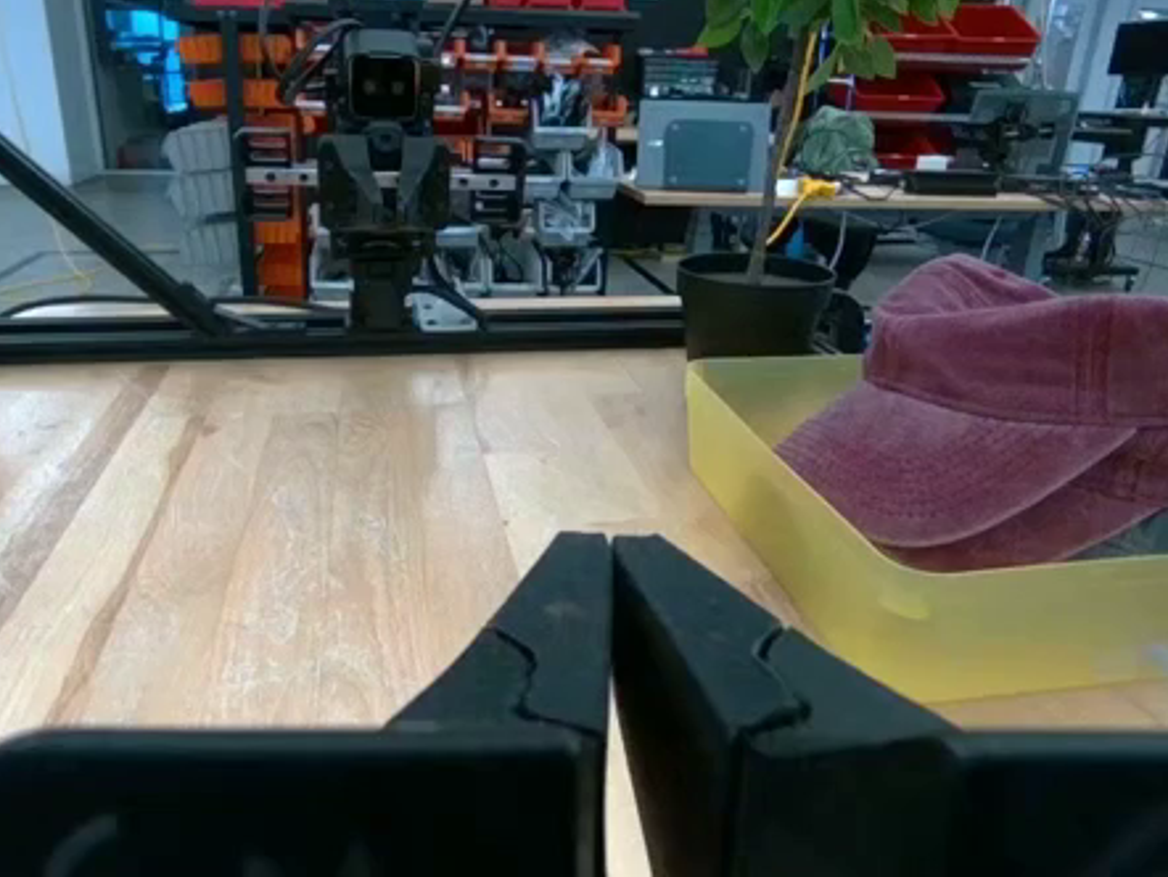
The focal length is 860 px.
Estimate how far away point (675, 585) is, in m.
0.086
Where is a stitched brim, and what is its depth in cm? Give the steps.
Pixel: (926, 471)
Opposite edges: (937, 542), (960, 412)
Size in the image = √((960 − 937)² + (542 − 412)²) = 132 px
True size ≈ 6.0 cm
Depth = focal length × true size ÷ size in the image = 860 × 6.0 ÷ 132 = 39.1 cm
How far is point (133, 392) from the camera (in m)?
0.651
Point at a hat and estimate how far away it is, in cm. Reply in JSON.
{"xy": [1031, 384], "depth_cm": 37.1}
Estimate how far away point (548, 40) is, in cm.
230.3
